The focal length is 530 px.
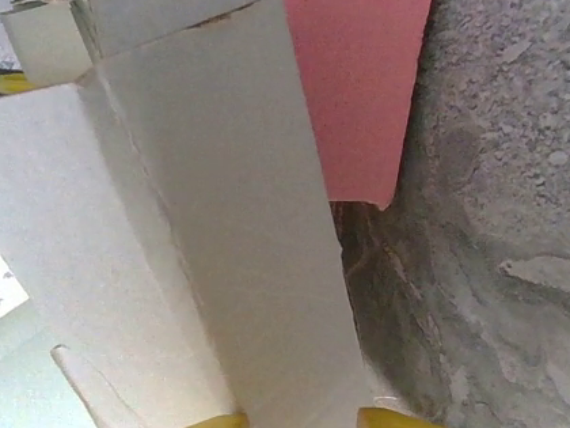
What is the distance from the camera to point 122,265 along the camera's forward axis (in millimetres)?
90

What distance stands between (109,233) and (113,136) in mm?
21

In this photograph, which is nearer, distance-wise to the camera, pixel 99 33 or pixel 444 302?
pixel 99 33

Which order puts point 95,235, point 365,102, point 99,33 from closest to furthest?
1. point 99,33
2. point 95,235
3. point 365,102

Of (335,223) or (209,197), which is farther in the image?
(335,223)

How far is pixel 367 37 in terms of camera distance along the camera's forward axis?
0.11 meters

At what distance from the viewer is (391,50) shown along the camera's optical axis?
109 millimetres

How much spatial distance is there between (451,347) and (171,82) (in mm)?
85

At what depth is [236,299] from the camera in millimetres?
87

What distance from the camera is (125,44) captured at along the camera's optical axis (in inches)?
2.72

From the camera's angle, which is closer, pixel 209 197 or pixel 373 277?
pixel 209 197

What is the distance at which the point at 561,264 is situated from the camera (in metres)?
0.09

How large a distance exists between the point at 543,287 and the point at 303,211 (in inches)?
1.79

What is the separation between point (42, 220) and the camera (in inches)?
4.21

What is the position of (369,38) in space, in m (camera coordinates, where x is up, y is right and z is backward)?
(0.035, 0.017, -0.107)

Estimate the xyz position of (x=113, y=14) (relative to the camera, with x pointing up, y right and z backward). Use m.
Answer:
(0.025, -0.022, -0.068)

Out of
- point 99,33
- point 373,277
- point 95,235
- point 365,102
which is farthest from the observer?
point 373,277

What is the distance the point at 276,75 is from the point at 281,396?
5.7 cm

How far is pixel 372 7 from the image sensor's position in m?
0.10

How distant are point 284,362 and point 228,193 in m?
0.04

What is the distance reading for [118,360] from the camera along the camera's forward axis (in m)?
0.12

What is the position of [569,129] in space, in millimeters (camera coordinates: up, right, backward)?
(14, 46, -85)
